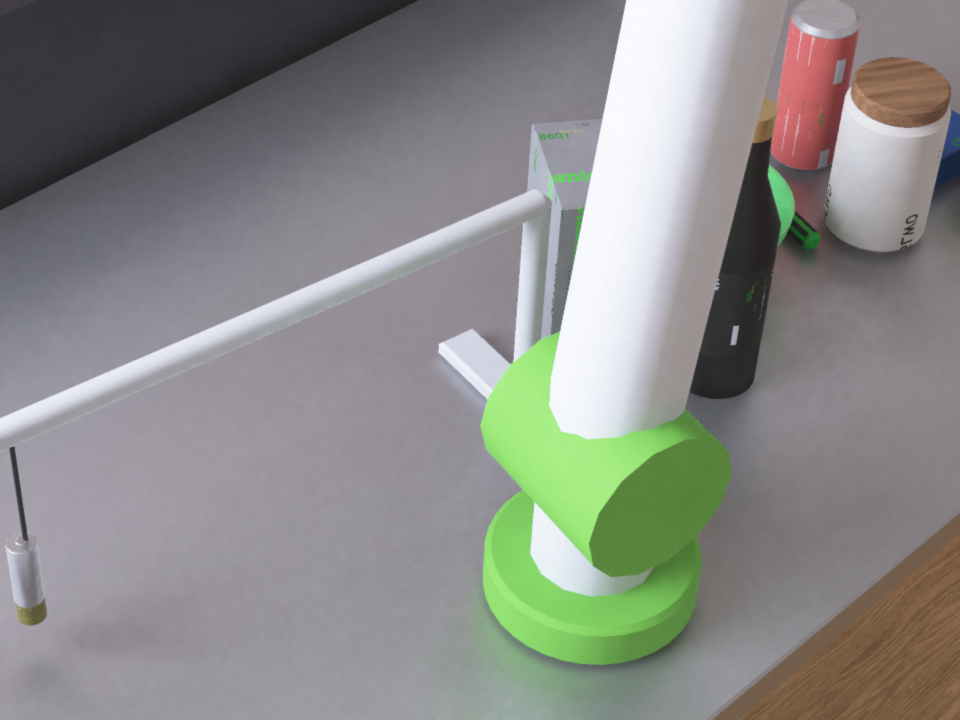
If I'm looking through this camera, how far away is the battery at (26, 578)?
[A] 2.80 m [B] 1.89 m [C] 1.28 m
C
Give me the range from the camera to the jar at (887, 154).
[A] 2.47 m [B] 1.02 m [C] 1.58 m [D] 3.85 m
C
What distance is the can at (814, 83) from the camera at?
[A] 1.66 m [B] 0.93 m [C] 0.52 m
A
depth from camera for the spot at (713, 89)
[A] 0.62 m [B] 1.10 m
B
In three-dimensional space, how far apart are the spot at (735, 465) and the can at (814, 83)?
[A] 0.69 m [B] 0.35 m
B
